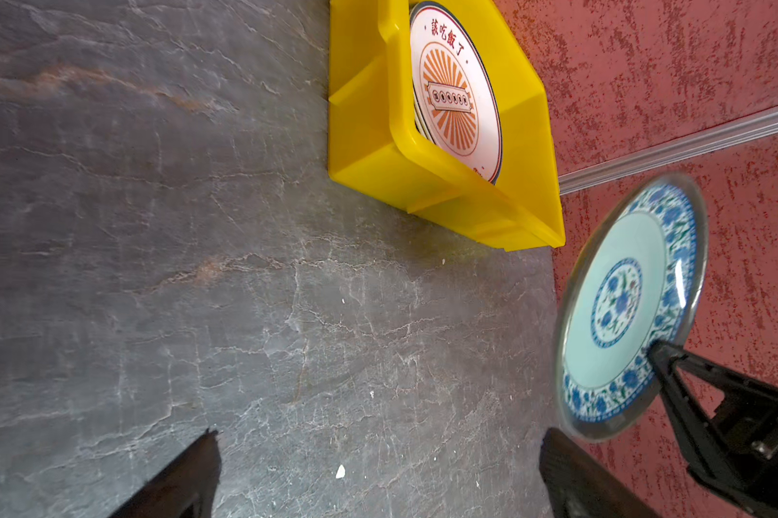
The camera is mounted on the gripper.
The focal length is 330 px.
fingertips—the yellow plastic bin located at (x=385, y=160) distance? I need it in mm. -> About 192 millimeters
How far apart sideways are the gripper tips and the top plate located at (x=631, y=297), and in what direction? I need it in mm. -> Right 160 millimeters
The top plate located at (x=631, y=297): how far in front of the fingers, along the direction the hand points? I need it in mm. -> About 114 millimeters
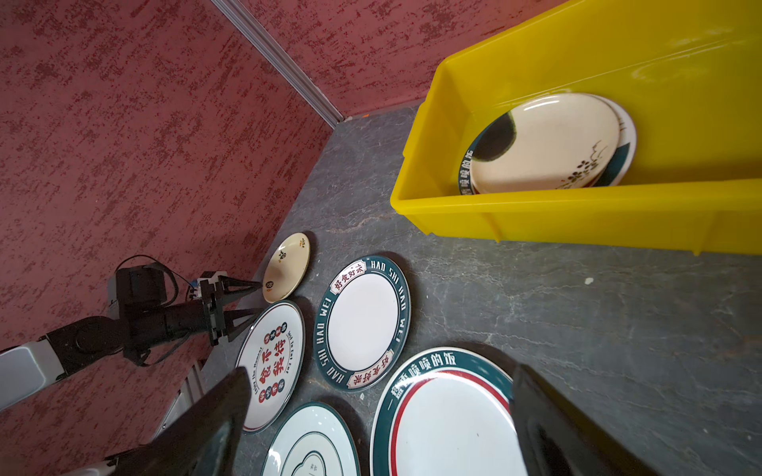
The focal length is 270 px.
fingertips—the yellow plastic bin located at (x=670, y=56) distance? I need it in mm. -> About 437 millimeters
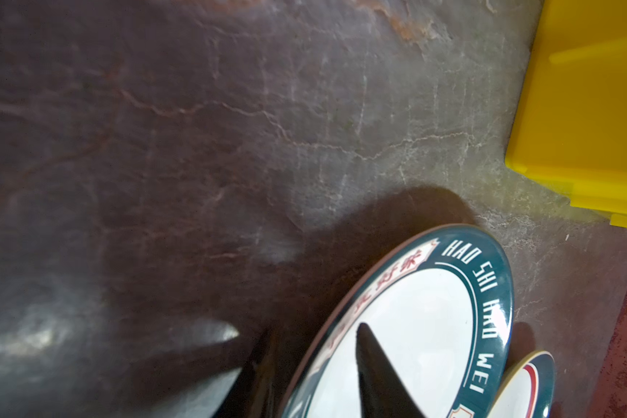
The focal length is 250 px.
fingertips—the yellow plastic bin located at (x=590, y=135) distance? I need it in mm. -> About 169 millimeters
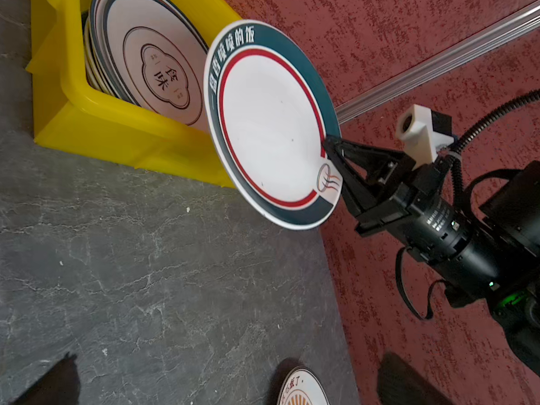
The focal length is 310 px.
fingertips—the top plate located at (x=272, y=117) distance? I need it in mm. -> About 242 millimeters
